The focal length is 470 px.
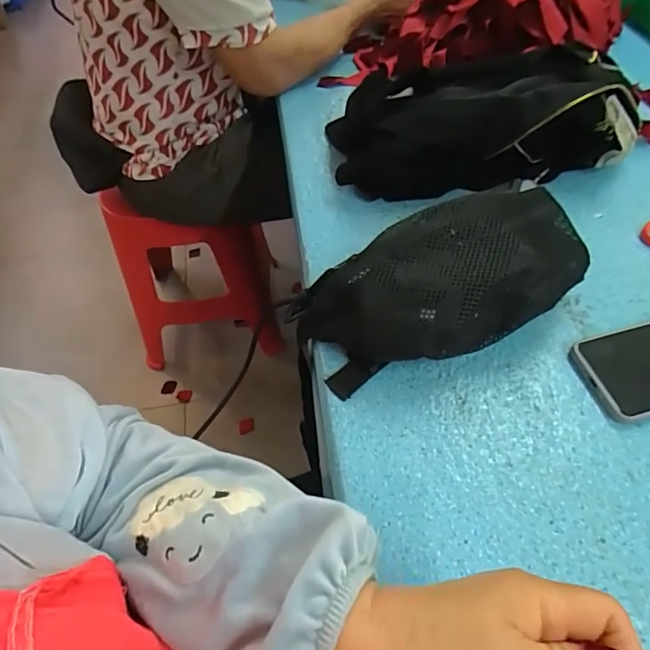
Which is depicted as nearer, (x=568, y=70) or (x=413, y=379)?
(x=413, y=379)

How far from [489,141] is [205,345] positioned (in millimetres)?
911

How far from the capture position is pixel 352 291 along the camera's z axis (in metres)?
0.39

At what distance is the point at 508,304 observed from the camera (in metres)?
0.36

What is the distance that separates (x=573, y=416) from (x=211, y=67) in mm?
641

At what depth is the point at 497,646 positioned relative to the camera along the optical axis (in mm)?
193

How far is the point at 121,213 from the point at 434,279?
0.71 meters

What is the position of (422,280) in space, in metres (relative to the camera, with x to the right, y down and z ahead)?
(0.076, -0.035, 0.367)

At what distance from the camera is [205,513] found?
0.848ft

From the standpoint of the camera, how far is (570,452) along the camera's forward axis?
0.36m

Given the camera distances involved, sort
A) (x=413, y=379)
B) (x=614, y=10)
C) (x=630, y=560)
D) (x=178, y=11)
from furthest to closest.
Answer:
(x=614, y=10) → (x=178, y=11) → (x=413, y=379) → (x=630, y=560)

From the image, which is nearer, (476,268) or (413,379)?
(476,268)

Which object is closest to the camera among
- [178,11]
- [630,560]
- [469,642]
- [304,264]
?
[469,642]

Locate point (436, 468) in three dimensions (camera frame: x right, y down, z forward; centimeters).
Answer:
(8.5, 11.0, 36.2)

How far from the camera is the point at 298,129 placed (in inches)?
24.64

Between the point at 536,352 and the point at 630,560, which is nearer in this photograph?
the point at 630,560

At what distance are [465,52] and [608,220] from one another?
1.042 ft

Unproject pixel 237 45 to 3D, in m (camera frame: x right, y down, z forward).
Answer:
(-0.109, -0.351, 0.589)

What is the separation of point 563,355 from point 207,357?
940 millimetres

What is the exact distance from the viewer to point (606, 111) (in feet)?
1.59

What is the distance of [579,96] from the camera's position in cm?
47.0

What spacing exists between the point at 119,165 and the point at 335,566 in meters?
0.75

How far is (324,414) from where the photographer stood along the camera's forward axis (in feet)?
1.30
